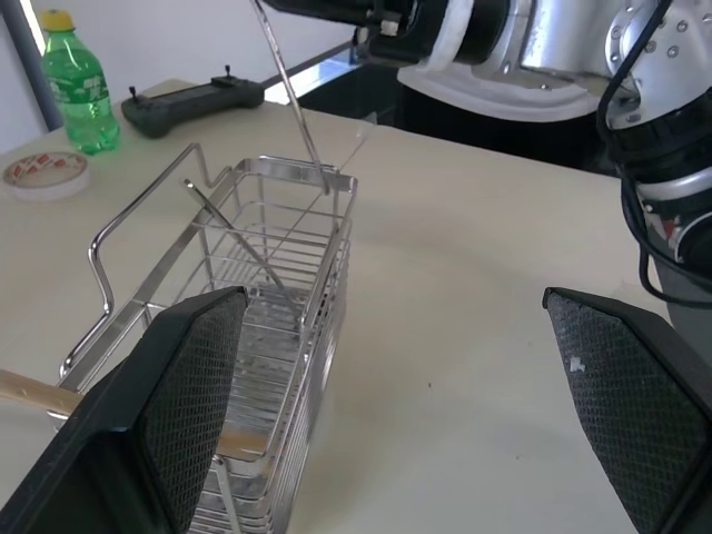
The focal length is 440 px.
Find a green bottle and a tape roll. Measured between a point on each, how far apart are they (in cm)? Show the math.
Green bottle: pixel (79, 83), depth ~ 52.3 cm
Tape roll: pixel (46, 174), depth ~ 51.9 cm
Offset in the image plane ~ 11.7 cm
Depth offset = 52.3 - 51.9 = 0.4 cm
Total distance = sqrt(offset in the image plane**2 + depth offset**2) = sqrt(11.7**2 + 0.4**2) = 11.7 cm
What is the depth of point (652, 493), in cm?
6.6
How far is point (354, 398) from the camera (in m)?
0.323
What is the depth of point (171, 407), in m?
0.064
